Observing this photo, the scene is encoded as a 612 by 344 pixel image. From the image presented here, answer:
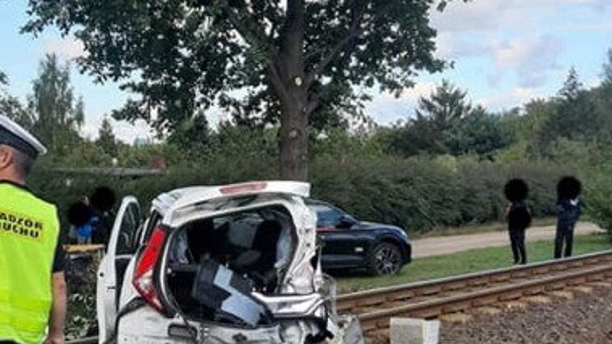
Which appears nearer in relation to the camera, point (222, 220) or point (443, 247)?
point (222, 220)

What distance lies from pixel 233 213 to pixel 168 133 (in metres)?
16.6

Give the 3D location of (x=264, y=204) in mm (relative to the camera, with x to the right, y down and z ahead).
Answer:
(-309, 237, 7595)

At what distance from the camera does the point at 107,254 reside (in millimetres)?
8232

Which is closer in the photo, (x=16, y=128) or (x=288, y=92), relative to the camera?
(x=16, y=128)

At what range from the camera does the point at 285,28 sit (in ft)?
75.3

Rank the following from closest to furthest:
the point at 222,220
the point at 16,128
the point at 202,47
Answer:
the point at 16,128 → the point at 222,220 → the point at 202,47

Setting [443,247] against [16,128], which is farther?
[443,247]

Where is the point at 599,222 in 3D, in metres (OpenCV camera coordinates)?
(7.37, 1.29, 26.81)

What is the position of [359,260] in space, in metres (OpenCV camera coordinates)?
(1.01, 1.71, 19.98)

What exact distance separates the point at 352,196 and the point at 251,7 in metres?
10.3

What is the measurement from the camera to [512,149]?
62.0m

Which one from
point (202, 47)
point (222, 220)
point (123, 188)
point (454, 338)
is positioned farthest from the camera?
point (123, 188)

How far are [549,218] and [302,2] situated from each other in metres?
23.5

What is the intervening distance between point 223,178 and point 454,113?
161 ft

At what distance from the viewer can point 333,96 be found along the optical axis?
2431 cm

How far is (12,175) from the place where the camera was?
4.93 metres

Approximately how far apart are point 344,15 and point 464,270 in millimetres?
6726

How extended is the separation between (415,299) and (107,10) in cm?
806

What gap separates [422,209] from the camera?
34.6 m

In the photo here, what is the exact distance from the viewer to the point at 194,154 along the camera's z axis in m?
27.4

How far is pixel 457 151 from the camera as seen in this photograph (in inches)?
2735

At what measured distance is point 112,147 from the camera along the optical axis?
40.4 m
